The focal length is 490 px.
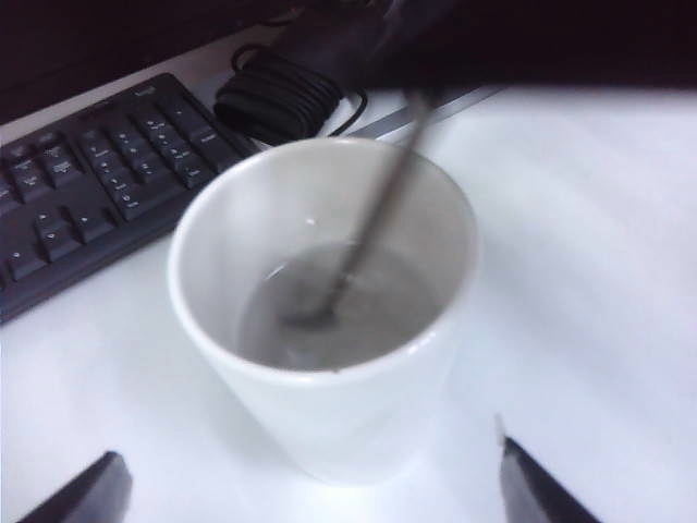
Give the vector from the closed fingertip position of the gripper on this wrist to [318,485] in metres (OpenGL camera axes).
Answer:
(-0.007, -0.057, -0.117)

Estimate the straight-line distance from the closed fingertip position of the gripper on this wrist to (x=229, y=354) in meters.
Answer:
0.033

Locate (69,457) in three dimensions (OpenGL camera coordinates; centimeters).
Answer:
(-13.1, -8.8, -22.6)

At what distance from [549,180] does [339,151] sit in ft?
0.654

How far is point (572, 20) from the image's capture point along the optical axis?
104mm

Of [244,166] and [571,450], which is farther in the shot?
[571,450]

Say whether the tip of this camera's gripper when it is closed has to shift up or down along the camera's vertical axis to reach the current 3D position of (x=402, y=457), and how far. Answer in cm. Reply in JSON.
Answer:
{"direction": "down", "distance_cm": 3.9}

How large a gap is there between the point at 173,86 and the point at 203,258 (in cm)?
26.5

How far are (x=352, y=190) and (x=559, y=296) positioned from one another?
149 millimetres

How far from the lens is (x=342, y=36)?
372 mm

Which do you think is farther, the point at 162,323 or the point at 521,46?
the point at 162,323

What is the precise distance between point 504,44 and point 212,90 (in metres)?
0.324

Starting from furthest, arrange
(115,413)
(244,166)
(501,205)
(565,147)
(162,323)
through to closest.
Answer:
(565,147) → (501,205) → (162,323) → (115,413) → (244,166)

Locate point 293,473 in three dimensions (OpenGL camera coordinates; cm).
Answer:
(-2.8, -9.1, -21.5)

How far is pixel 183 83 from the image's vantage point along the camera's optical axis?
1.286ft

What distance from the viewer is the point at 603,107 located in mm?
349

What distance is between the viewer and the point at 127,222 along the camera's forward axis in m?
0.279

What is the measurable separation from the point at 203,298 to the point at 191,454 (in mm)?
119

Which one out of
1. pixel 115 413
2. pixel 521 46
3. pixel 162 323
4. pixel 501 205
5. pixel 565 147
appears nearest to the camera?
pixel 521 46

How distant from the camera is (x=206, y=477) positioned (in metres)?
0.217

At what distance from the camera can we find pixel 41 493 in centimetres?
21.7

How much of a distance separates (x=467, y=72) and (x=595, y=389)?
0.581 ft

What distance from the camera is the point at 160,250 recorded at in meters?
0.296

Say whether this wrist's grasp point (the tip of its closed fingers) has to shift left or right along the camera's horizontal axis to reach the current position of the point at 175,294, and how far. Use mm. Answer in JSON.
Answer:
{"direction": "left", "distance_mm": 37}

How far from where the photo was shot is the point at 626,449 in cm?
21.2

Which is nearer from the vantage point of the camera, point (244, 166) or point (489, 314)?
point (244, 166)

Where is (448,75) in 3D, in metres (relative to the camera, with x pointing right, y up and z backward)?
(0.020, 0.042, -0.111)
